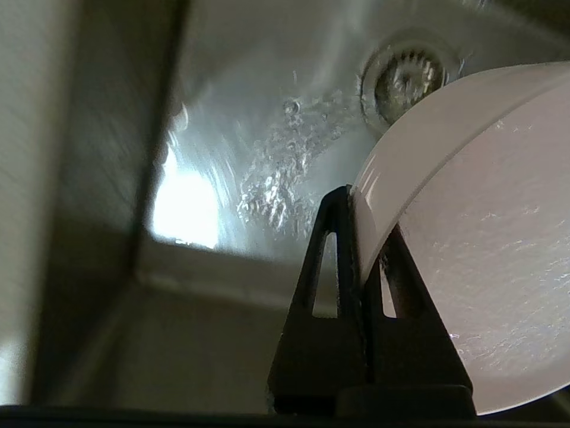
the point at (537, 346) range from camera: 6 inches
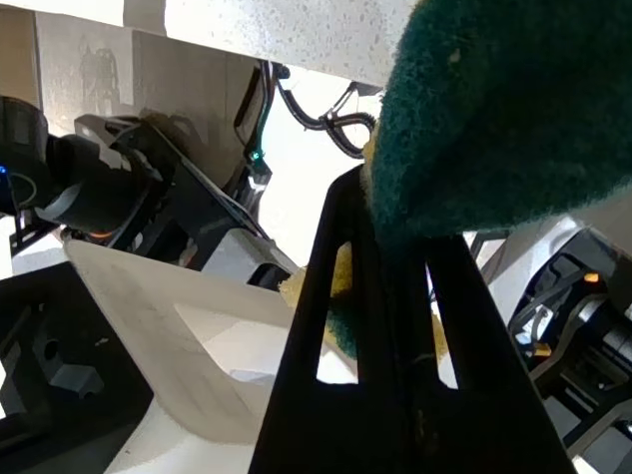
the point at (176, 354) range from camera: 11 inches
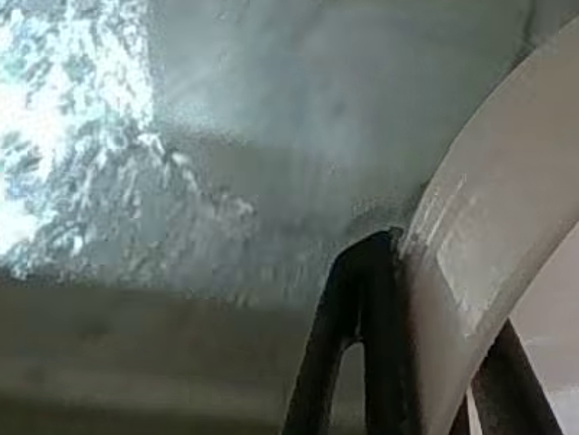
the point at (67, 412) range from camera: 15 inches
